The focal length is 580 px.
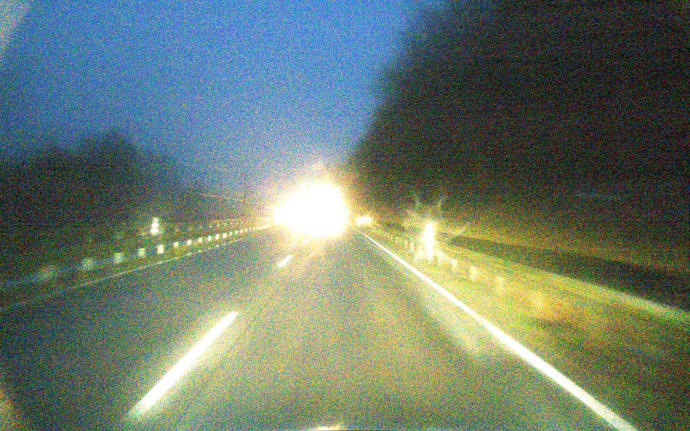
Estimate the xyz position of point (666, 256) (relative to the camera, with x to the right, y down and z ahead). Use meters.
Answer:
(4.45, 0.60, 8.19)

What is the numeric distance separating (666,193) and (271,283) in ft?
24.9

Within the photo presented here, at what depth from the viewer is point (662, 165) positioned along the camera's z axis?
1186cm

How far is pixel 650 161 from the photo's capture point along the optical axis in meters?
12.4

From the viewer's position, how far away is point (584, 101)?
53.4ft

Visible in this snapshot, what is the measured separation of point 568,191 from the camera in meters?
14.5

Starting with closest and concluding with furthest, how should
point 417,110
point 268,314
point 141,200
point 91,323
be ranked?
point 91,323
point 268,314
point 141,200
point 417,110

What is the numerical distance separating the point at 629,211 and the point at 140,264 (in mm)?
11752

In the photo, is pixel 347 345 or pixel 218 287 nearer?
pixel 347 345

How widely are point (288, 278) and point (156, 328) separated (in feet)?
17.8

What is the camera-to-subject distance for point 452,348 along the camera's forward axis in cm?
652

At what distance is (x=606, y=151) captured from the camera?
14.8 m

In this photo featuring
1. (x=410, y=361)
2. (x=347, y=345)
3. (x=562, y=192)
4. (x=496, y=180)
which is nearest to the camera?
(x=410, y=361)

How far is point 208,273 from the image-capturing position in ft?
45.2

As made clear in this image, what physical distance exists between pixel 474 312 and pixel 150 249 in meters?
12.3

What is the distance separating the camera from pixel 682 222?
336 inches

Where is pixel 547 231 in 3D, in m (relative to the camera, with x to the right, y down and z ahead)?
(4.45, 0.41, 13.16)

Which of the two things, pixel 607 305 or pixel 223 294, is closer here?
pixel 607 305

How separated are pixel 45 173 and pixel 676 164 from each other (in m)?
42.8

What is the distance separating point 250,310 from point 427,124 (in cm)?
2954

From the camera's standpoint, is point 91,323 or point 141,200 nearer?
point 91,323

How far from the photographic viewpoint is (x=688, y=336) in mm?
4913

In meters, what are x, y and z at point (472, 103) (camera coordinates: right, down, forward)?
(5.21, -4.43, 24.86)
